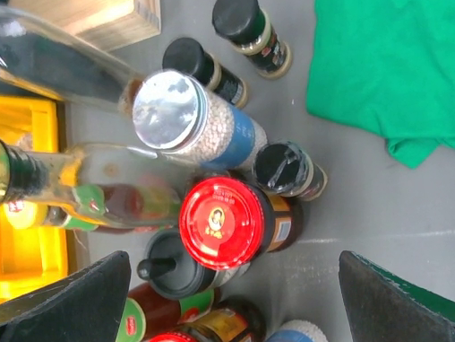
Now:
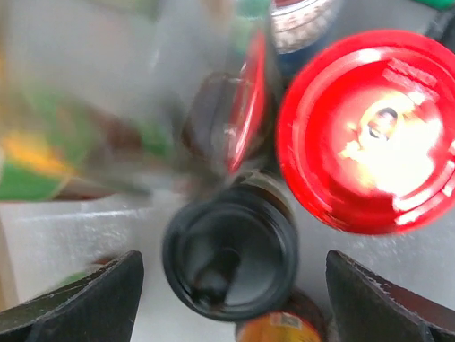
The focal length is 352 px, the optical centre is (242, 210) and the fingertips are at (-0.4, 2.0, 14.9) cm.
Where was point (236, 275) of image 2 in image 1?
[171, 271]
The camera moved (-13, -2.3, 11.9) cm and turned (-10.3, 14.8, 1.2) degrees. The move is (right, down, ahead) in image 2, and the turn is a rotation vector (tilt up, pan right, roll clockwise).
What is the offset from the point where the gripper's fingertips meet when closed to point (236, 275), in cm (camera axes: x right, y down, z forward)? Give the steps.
In image 1: (171, 271)
Lens distortion: small
Without the rotation = (171, 271) rotated by (10.3, -14.8, -1.2) degrees = (71, 212)
Disparity in x = 71 - 236 = -165 px
Pixels from centre = 71 - 242 = -171 px
Depth = (focal length * move right - pixels from centre * move ahead) / disparity = (352 * (-13) - (-171) * 11.9) / (-165) = (-4576 - (-2034.9)) / (-165) = -2541.1 / (-165) = 15.4 cm
Right of the camera = (x - centre x) * depth / focal length = (236 - 242) * 15.4 / 352 = -0.3 cm
Down from the camera = (y - centre y) * depth / focal length = (275 - 210) * 15.4 / 352 = 2.8 cm
From the fingertips = (right, down, depth) - fingertips = (-0.3, 2.8, 15.4) - (-0.4, 2.0, 14.9) = (0.1, 0.8, 0.5) cm
Is that point where the fingertips would close? yes
